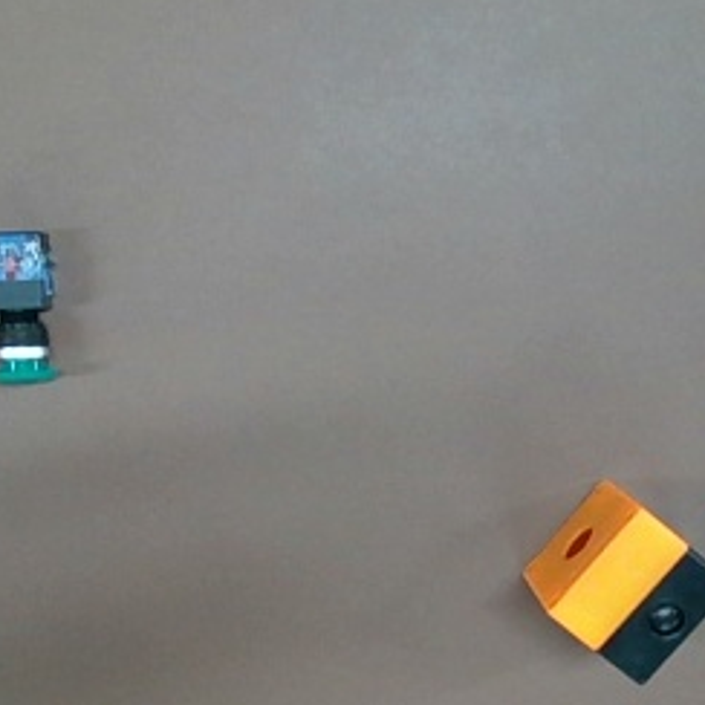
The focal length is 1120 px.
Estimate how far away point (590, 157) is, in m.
0.587
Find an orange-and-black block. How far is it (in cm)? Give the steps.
Location: (616, 579)
Edge pixels: (560, 527), (686, 638)
Span in the image = sqrt((686 - 560)**2 + (638 - 527)**2) = 168 px
Actual span ~ 9.1 cm
Distance = focal length * actual span / span in the image = 1120 * 9.1 / 168 = 60.7 cm
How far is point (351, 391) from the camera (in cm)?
61.6
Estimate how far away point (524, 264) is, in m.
0.600
